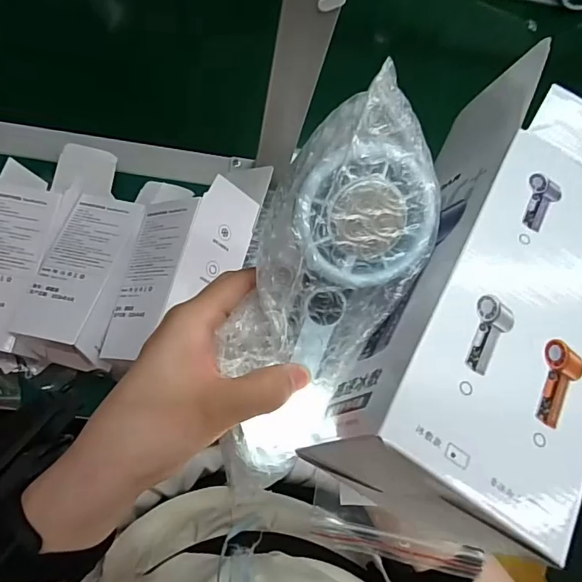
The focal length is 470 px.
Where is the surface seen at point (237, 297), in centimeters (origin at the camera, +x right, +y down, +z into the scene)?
(-2.6, 0.3, 21.6)

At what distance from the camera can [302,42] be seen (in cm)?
32.9

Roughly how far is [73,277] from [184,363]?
27.9cm

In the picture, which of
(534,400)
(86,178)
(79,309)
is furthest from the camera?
(86,178)

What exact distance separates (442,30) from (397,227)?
31.80 inches

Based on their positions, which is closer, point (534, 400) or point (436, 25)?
point (534, 400)

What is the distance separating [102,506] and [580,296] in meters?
0.209

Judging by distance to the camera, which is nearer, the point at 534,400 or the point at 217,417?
the point at 534,400

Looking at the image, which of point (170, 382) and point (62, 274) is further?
point (62, 274)

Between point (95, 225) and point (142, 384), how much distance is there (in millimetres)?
307

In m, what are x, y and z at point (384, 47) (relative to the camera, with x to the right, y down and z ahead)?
(0.172, -0.455, 0.914)

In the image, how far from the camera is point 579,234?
20.5 cm

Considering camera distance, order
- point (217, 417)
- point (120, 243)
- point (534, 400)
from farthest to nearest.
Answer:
1. point (120, 243)
2. point (217, 417)
3. point (534, 400)

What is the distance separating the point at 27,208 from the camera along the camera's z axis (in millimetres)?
444

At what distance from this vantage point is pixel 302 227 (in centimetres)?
18.8

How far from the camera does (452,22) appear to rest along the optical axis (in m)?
0.819

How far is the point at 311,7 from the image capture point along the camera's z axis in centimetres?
30.7

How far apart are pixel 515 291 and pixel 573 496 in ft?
0.233

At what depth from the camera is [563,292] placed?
189 mm

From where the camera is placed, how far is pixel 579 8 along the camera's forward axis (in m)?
0.690

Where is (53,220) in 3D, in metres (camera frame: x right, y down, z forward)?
(-0.234, -0.069, 0.445)

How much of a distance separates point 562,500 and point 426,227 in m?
0.107

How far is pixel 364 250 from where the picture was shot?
7.53 inches
